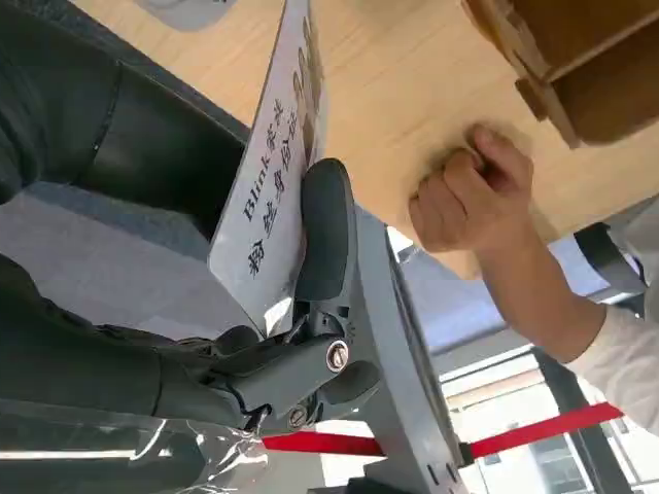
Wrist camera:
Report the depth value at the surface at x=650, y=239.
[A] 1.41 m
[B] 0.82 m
[B] 0.82 m
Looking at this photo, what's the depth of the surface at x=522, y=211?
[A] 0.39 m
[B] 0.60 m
[A] 0.39 m
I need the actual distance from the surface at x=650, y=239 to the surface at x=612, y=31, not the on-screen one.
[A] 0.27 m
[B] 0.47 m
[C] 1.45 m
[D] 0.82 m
[D] 0.82 m
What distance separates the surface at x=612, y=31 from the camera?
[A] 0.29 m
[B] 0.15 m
[B] 0.15 m
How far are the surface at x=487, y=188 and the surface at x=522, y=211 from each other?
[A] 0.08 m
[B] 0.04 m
[B] 0.04 m
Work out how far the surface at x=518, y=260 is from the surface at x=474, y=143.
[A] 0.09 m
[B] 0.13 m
[B] 0.13 m
